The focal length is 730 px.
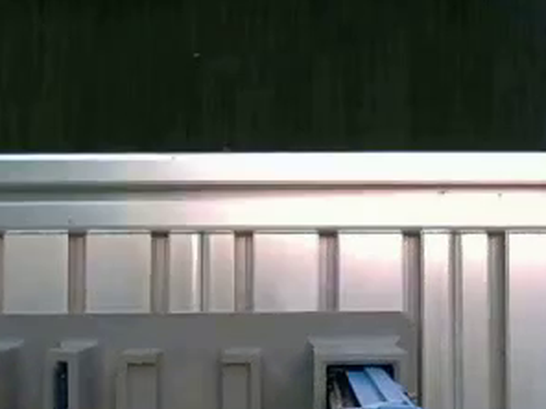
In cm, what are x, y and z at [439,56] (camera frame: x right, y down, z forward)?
(27.2, -24.1, 118.7)

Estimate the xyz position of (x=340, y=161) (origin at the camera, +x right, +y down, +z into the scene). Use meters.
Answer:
(0.033, -0.021, 0.352)

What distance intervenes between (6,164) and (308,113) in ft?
2.804

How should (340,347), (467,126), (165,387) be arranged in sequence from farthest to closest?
(467,126) → (165,387) → (340,347)

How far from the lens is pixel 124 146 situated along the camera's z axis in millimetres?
1194

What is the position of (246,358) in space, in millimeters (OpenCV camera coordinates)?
(-12, 70, 331)

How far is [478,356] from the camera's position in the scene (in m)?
0.341

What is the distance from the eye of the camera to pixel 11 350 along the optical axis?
1.091 feet

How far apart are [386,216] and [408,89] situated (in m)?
0.870

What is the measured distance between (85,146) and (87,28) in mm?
195

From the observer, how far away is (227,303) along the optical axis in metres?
0.346

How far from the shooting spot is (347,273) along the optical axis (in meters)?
0.347

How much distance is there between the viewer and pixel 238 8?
121.0 centimetres

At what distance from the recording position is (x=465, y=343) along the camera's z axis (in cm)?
34.2

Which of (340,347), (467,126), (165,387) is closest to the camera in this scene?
(340,347)

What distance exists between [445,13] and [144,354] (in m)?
1.003

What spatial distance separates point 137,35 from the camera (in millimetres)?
1213

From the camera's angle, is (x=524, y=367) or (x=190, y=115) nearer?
(x=524, y=367)

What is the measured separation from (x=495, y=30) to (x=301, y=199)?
0.950 metres

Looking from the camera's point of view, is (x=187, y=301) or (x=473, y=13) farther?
(x=473, y=13)

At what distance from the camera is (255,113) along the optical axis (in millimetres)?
1188

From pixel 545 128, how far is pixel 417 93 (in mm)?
214

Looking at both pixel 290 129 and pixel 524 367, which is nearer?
pixel 524 367
